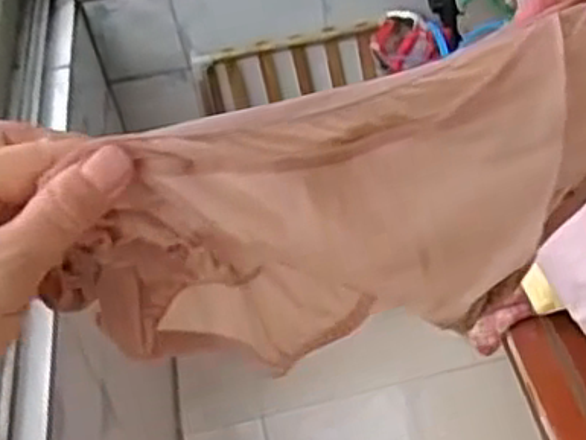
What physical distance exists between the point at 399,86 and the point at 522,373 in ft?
3.90

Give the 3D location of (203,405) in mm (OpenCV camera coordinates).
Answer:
(-177, 373, 1920)

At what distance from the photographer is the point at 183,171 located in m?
0.35

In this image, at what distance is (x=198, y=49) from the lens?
2.00 m

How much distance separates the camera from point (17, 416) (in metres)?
1.08

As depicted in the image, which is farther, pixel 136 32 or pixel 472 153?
pixel 136 32

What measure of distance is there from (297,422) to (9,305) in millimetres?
1622

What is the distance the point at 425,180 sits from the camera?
0.36 meters

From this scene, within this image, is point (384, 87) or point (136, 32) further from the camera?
point (136, 32)

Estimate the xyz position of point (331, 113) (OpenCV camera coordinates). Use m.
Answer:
(0.015, -0.039, 0.356)

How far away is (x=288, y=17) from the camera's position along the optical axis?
1.99 metres

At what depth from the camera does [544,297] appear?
1.47 meters

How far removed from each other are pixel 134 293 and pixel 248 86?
169.3 centimetres

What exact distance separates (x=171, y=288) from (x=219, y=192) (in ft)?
0.16

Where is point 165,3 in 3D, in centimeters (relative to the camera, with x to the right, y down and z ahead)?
(-24.3, -42.0, 195.7)

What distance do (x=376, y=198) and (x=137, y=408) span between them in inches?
50.96

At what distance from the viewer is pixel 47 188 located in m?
0.33

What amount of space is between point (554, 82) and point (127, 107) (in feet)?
5.84

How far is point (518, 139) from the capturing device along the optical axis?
13.89 inches

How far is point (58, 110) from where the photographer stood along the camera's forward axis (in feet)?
5.46
